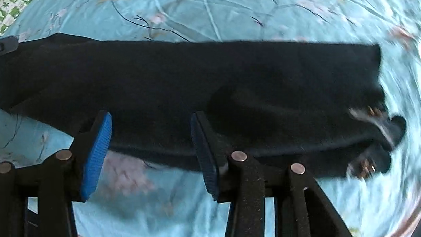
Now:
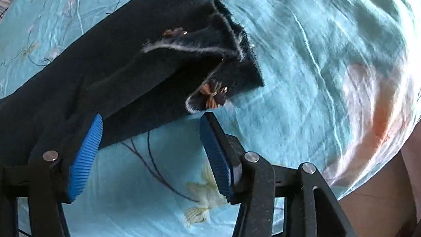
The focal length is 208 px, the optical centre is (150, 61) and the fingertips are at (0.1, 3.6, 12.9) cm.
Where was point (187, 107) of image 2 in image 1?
[347, 171]
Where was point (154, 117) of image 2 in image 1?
[315, 168]
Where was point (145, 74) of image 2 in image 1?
[342, 132]
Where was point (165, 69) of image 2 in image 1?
[357, 135]
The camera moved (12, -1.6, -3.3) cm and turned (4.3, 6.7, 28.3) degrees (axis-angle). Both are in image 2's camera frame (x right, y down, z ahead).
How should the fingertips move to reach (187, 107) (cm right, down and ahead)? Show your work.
Same point in image 1: (347, 171)
Lens distortion: too large to triangulate
Depth ≈ 11.8 cm
Right of the camera = (x - centre x) × depth / focal length = (187 - 150) × 11.8 / 208 = 2.1 cm
Down from the camera = (y - centre y) × depth / focal length = (107 - 61) × 11.8 / 208 = 2.6 cm
From the fingertips = (right, down, depth) - fingertips = (2.1, 2.6, 11.8) - (0.1, 3.6, 12.9) = (2.0, -1.0, -1.1) cm
Between the fingers? maybe
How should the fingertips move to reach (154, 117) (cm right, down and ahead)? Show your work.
Same point in image 1: (315, 168)
Lens distortion: too large to triangulate
Depth ≈ 13.2 cm
Right of the camera = (x - centre x) × depth / focal length = (154 - 150) × 13.2 / 208 = 0.3 cm
Down from the camera = (y - centre y) × depth / focal length = (117 - 61) × 13.2 / 208 = 3.6 cm
From the fingertips = (right, down, depth) - fingertips = (0.3, 3.6, 13.2) - (0.1, 3.6, 12.9) = (0.2, 0.0, 0.3) cm
Between the fingers? yes
